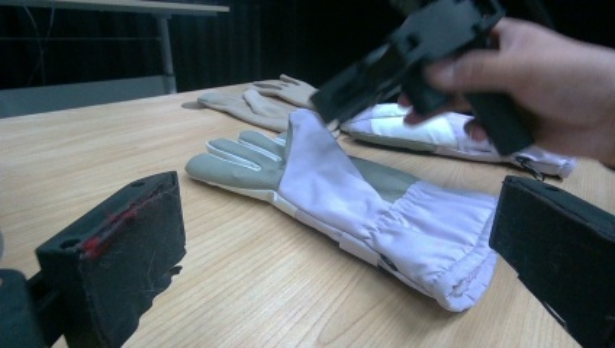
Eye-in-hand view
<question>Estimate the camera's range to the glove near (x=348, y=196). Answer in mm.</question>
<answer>approximately 211 mm</answer>
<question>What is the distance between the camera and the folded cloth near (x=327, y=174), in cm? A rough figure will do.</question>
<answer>approximately 23 cm</answer>
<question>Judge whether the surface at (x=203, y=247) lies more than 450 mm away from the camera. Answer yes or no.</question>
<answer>no</answer>
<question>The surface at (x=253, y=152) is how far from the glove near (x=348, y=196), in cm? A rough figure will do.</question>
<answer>approximately 11 cm</answer>
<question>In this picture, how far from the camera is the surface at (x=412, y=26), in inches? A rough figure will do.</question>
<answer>approximately 7 in</answer>
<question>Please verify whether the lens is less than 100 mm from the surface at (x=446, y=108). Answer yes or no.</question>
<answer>no</answer>
